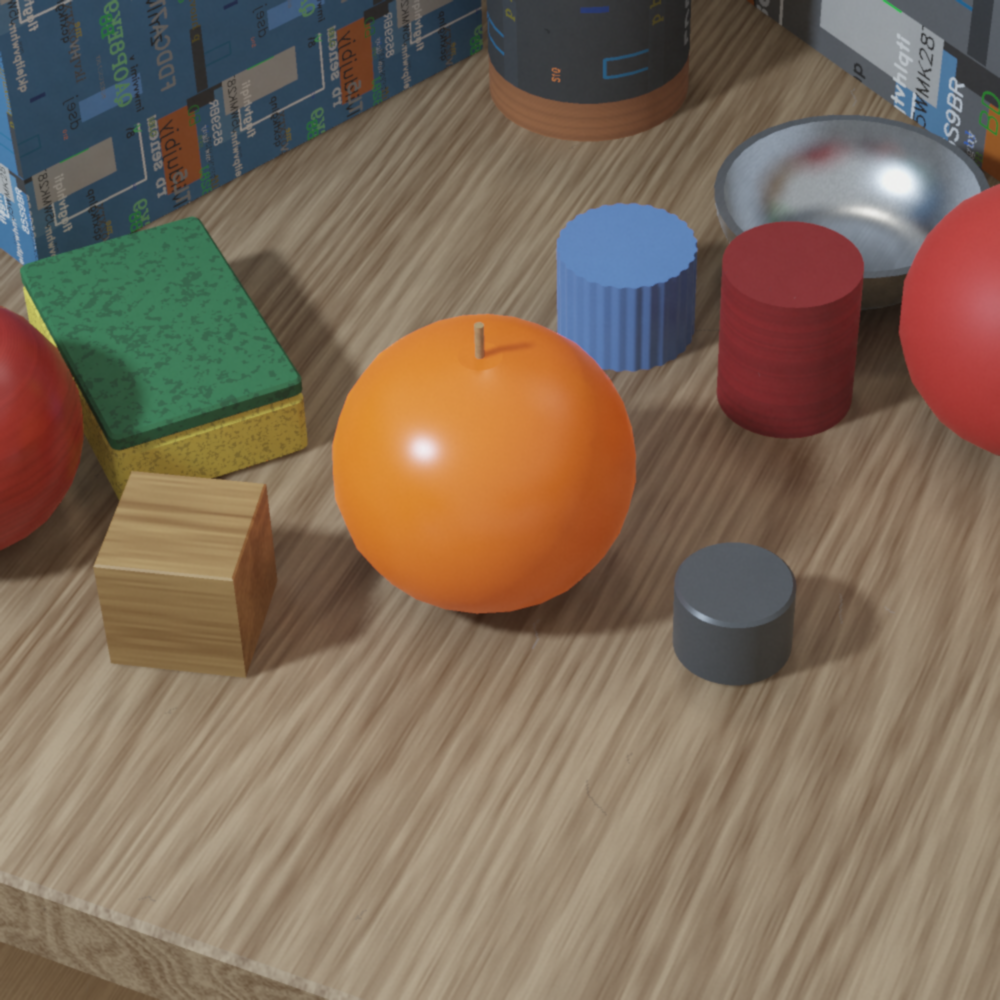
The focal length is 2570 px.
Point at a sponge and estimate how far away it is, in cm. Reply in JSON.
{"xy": [167, 355], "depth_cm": 73.5}
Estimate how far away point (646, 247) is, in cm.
76.0
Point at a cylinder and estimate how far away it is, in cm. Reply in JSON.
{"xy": [788, 328], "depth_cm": 71.6}
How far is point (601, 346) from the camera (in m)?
0.76
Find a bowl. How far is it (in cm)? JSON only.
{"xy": [850, 188], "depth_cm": 81.8}
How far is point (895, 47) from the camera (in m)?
0.85
